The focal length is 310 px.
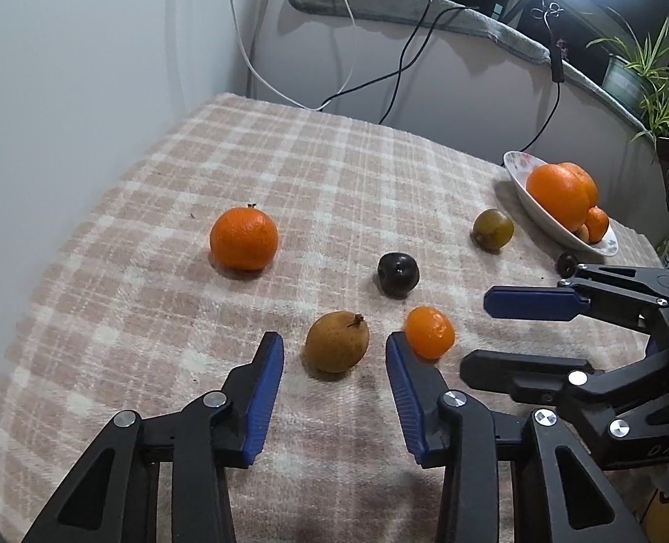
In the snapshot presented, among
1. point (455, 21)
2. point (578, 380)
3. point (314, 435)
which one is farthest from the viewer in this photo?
point (455, 21)

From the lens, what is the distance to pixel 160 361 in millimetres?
123

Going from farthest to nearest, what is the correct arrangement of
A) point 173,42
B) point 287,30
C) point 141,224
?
point 287,30 > point 173,42 > point 141,224

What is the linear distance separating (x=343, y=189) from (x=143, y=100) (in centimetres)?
18.9

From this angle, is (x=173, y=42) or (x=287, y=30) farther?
(x=287, y=30)

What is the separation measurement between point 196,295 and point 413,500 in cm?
14.4

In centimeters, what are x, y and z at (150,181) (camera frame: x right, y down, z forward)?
(-14.0, -6.7, 19.9)

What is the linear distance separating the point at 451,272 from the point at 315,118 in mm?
229

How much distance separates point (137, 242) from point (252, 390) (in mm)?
134

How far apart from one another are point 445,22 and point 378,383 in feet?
1.611

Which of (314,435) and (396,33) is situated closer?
(314,435)

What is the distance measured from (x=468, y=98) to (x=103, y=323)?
0.558m

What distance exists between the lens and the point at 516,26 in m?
0.369

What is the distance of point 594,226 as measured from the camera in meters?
0.252

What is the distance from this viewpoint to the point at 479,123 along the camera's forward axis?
1.509 ft

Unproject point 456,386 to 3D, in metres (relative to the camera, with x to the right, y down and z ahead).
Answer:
(0.064, 0.061, 0.147)

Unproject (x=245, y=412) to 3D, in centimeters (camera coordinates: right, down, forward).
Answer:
(-2.4, 3.8, 7.5)

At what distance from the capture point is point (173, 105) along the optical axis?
249 mm

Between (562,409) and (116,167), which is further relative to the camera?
(116,167)

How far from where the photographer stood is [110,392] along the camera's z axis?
4.16 inches

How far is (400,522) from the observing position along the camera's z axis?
0.320 feet

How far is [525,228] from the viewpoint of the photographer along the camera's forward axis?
26.8 centimetres

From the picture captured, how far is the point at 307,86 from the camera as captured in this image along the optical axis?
1.473ft
